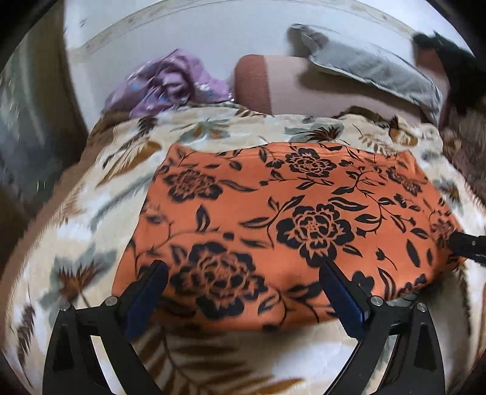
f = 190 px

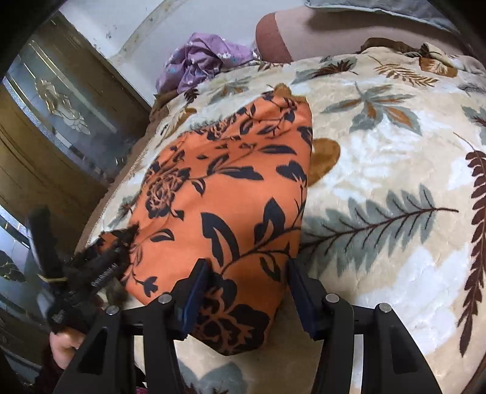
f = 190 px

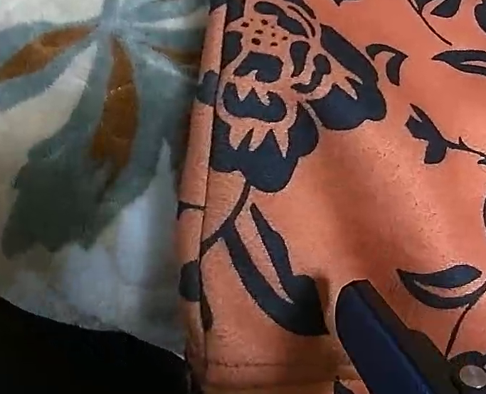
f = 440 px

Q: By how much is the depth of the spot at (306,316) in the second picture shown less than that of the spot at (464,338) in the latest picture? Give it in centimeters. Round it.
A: 6 cm
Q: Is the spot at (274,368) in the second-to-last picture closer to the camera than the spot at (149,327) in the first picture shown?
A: yes
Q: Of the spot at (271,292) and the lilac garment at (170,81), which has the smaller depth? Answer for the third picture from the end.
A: the spot at (271,292)
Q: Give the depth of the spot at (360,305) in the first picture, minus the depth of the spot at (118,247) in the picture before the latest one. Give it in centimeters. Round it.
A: -10 cm
